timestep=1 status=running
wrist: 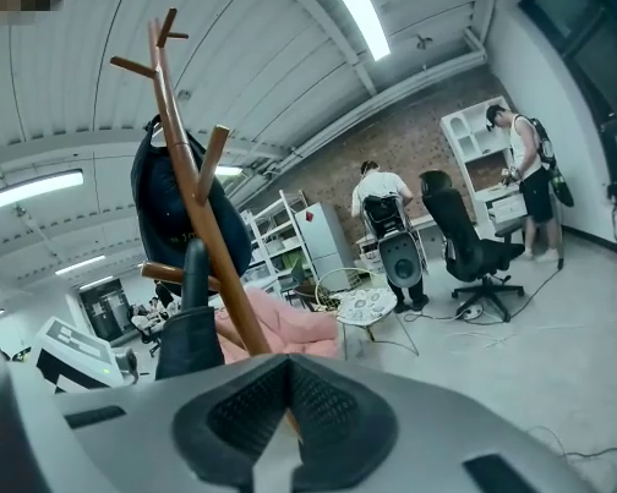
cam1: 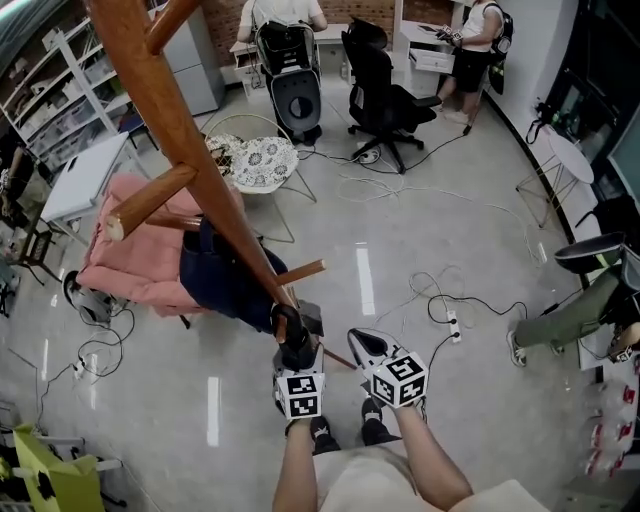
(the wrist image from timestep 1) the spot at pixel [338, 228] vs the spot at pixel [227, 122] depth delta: 1.0 m.
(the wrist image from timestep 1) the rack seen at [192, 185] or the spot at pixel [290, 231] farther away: The spot at pixel [290, 231].
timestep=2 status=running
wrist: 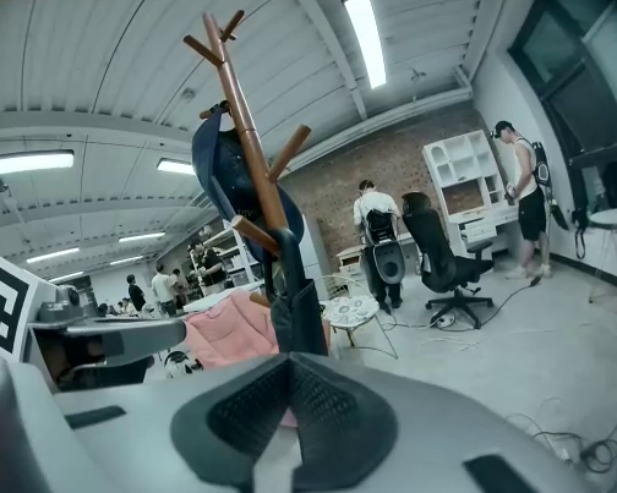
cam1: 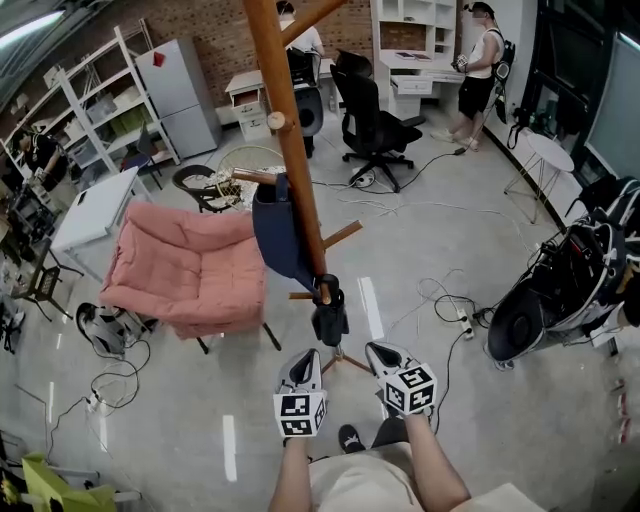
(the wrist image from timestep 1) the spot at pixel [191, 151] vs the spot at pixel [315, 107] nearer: The spot at pixel [191, 151].
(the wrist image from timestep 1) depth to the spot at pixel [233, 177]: 3.1 m.
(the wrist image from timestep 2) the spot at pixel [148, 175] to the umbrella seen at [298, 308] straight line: 3.2 m.
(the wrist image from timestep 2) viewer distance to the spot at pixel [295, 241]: 0.2 m.
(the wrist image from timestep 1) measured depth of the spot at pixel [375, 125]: 2.5 m.
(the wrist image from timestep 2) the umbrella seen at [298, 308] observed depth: 0.2 m.
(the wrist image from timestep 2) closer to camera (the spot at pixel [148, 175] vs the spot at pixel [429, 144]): The spot at pixel [148, 175].
